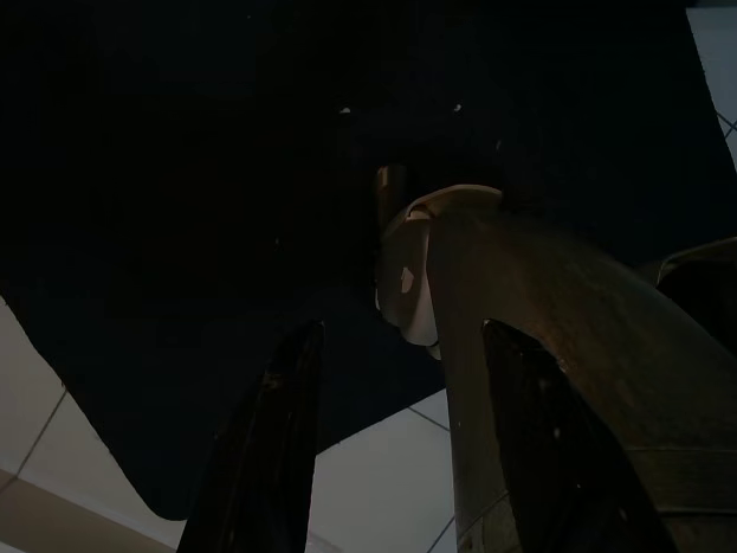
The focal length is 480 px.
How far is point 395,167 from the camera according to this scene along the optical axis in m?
0.553

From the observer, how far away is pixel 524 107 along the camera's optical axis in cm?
58.5

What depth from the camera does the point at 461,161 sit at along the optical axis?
1.901 ft

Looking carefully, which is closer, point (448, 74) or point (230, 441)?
point (230, 441)

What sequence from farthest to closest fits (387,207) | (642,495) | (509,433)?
(387,207) > (509,433) > (642,495)

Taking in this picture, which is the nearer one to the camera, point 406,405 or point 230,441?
point 230,441

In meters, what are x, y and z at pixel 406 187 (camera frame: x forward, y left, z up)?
(0.551, -0.044, 0.103)

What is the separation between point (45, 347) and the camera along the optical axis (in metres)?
0.543

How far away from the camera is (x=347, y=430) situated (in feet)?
2.089

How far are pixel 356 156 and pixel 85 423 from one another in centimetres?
45.9

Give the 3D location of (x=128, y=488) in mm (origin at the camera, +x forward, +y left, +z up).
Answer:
(600, 308, -272)

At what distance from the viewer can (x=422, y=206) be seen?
1.455ft

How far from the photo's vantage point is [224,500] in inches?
2.49

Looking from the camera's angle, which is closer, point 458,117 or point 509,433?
point 509,433

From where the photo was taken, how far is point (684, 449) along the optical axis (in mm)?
103

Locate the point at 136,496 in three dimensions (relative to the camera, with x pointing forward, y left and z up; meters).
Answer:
(0.604, 0.300, -0.285)

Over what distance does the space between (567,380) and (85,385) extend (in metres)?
0.614

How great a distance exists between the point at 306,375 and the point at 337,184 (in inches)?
19.02

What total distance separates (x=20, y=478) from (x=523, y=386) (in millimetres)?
708

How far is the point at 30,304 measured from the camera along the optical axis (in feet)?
1.747

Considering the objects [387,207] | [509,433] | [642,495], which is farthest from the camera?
[387,207]

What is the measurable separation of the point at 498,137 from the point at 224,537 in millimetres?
590
